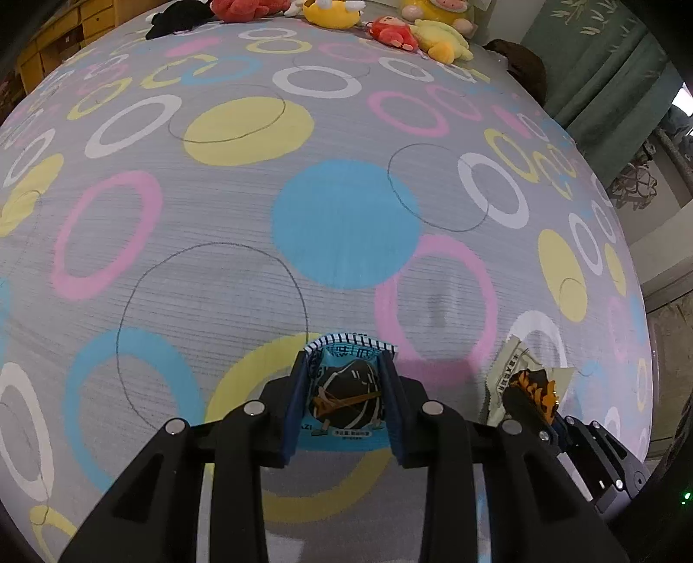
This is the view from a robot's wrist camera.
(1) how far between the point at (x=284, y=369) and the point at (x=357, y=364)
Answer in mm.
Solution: 44 mm
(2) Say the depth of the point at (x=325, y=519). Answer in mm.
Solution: 103 mm
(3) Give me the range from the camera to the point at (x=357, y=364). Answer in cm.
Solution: 10.5 cm
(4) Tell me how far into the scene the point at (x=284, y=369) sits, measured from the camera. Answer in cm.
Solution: 12.8 cm
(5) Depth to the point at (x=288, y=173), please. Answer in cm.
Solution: 17.3 cm
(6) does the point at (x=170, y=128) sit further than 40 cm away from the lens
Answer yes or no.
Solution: no
